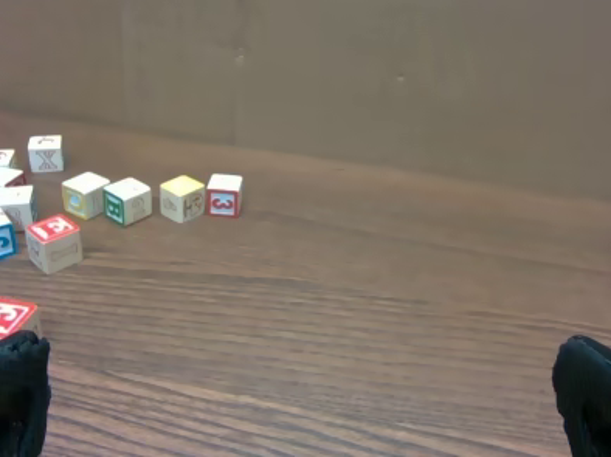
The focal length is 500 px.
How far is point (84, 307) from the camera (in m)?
0.355
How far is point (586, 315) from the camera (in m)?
0.402
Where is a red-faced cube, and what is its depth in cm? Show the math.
Location: (51, 233)
Edge pixels: (30, 253), (80, 233)
Apparent size = √((80 − 30)² + (253 − 233)²) = 54 px
True size ≈ 4.1 cm
Depth = focal length × true size ÷ apparent size = 500 × 4.1 ÷ 54 = 38.0 cm
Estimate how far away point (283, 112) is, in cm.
61.6
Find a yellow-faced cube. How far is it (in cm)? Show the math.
Location: (183, 191)
Edge pixels: (182, 175), (182, 222)
Apparent size = 222 − 175 = 47 px
True size ≈ 4.4 cm
Depth = focal length × true size ÷ apparent size = 500 × 4.4 ÷ 47 = 46.8 cm
